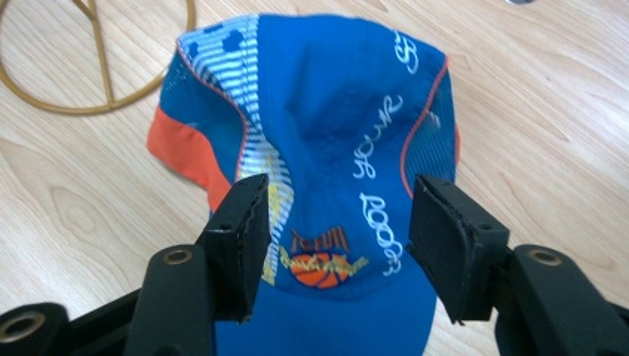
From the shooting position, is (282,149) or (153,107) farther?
(153,107)

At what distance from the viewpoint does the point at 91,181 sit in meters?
0.228

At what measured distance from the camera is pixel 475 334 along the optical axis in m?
0.214

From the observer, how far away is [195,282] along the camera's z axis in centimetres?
6.0

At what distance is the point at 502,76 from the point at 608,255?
0.150 metres

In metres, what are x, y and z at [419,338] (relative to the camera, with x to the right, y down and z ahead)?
(0.067, 0.103, 0.204)

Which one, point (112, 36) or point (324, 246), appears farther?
point (112, 36)

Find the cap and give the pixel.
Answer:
(327, 111)

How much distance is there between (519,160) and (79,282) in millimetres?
322

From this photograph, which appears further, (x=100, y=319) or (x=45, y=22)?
(x=45, y=22)

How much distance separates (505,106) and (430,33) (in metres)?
0.083

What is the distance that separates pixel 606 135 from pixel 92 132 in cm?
38.8

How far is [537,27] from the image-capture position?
0.876 ft

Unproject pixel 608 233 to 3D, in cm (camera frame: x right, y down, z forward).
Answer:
(21.0, 4.0, 22.8)

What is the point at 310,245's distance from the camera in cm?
16.8

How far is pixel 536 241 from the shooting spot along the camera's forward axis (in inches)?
8.96

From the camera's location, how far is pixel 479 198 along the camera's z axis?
0.234 metres

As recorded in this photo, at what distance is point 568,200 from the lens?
0.767ft
